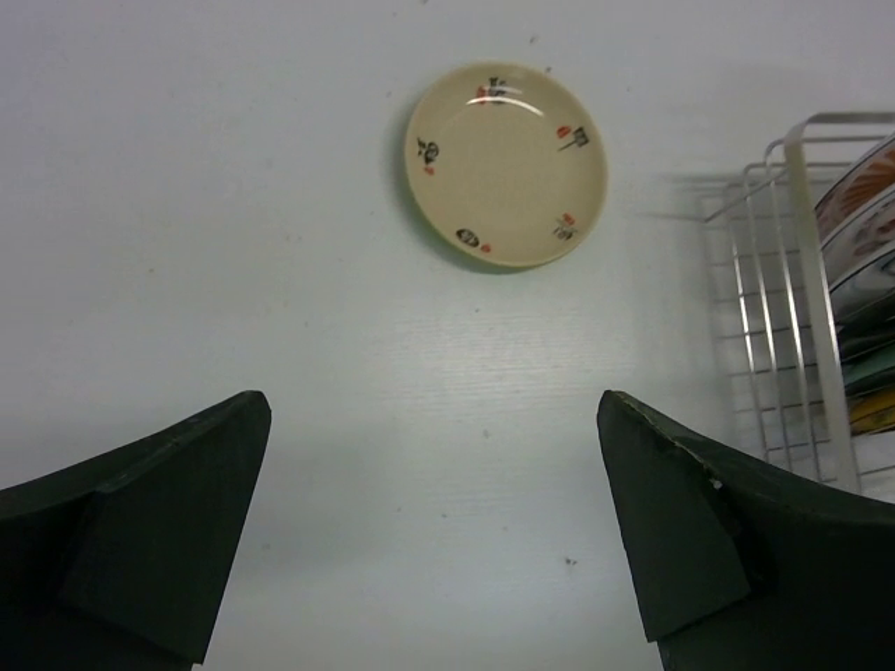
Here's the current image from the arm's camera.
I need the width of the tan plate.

Approximately 6.0in.

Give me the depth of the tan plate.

Approximately 15.8in.

